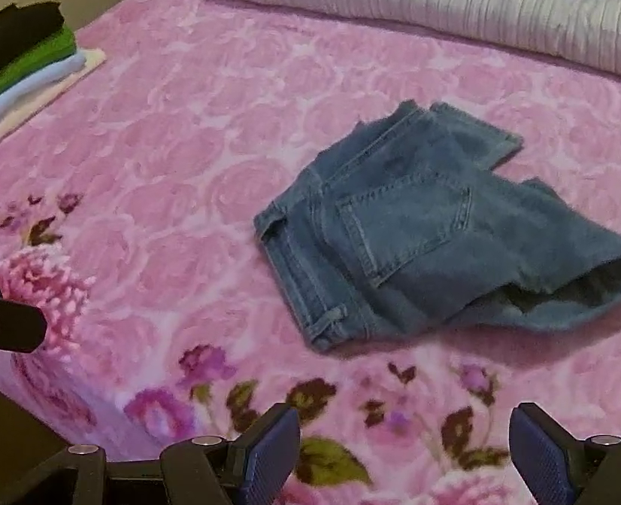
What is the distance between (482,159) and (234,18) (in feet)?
2.273

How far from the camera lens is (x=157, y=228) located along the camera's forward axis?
2.289 ft

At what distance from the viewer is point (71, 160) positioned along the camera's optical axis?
831 mm

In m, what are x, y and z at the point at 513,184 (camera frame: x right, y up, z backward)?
(0.230, 0.079, -0.606)

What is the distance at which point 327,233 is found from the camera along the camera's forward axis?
571mm

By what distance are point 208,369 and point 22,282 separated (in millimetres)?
310

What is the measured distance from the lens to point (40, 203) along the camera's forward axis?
76.4 cm

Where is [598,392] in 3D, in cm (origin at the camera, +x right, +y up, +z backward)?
(26.3, -13.0, -45.5)

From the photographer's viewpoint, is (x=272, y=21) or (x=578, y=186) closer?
(x=578, y=186)

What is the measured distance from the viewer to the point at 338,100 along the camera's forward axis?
2.782 feet

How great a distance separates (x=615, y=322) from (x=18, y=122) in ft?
3.319

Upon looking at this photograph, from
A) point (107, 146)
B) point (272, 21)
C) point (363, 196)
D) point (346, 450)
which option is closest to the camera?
point (346, 450)

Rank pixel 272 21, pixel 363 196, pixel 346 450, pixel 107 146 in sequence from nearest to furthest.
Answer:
pixel 346 450
pixel 363 196
pixel 107 146
pixel 272 21

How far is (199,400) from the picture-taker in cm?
52.5

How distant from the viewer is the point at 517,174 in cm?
68.1

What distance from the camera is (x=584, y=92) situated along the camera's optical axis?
788mm

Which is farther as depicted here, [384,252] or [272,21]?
[272,21]

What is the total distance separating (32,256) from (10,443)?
30.23 inches

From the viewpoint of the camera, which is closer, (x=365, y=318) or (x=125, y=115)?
(x=365, y=318)

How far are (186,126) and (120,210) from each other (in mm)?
195

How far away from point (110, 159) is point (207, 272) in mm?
317

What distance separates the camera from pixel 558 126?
738 millimetres

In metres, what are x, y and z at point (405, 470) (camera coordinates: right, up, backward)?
(0.076, -0.183, -0.439)
